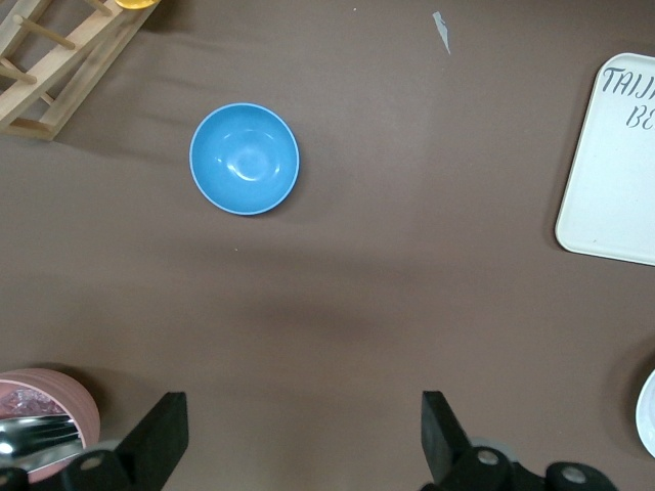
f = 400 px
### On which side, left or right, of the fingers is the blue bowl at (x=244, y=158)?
left

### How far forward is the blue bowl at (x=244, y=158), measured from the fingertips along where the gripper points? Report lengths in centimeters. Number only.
37.5

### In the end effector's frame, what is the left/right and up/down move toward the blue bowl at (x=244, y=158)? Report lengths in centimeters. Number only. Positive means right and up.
(-10.5, 15.2)

